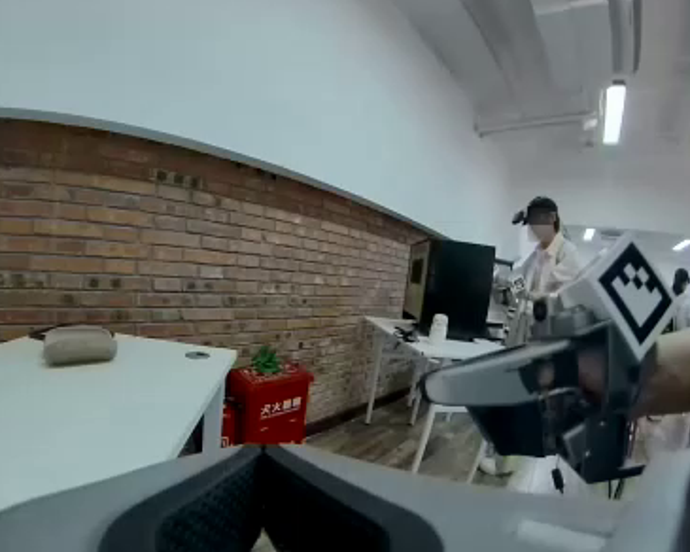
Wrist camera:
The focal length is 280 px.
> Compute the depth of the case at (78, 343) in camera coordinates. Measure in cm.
41.6 centimeters.
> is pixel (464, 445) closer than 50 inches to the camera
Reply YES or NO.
NO.
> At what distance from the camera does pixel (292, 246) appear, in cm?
141.0 centimeters.
